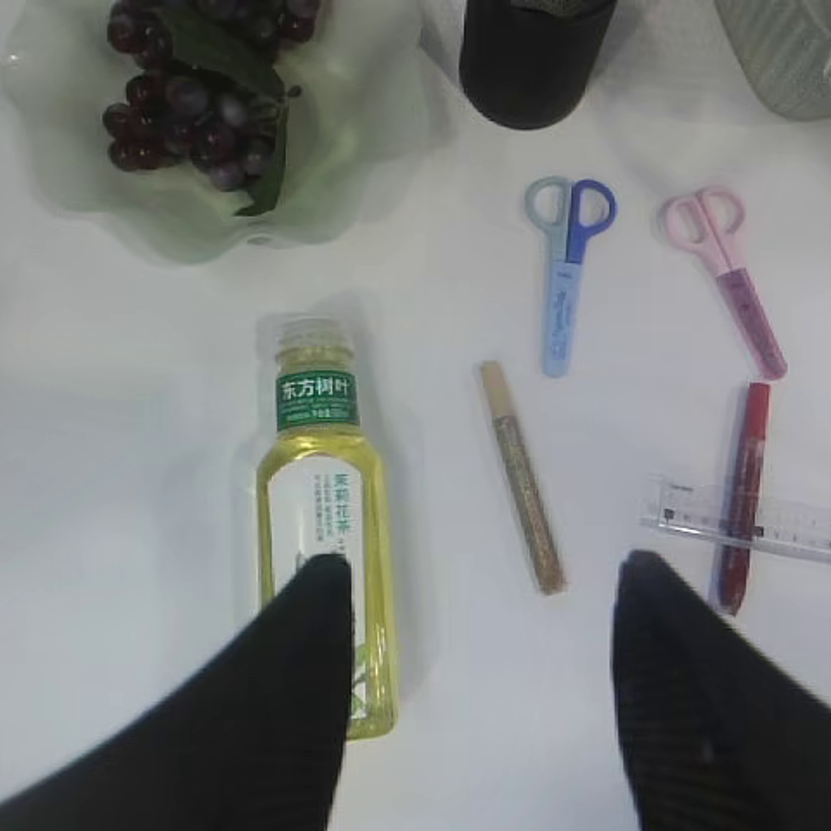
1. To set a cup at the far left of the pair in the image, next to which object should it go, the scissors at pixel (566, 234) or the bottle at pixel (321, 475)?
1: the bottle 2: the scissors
1
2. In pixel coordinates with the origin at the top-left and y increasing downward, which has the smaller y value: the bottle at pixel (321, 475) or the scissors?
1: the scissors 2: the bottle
1
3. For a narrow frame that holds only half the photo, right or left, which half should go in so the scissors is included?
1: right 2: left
1
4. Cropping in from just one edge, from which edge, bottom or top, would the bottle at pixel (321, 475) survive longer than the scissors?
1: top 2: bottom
1
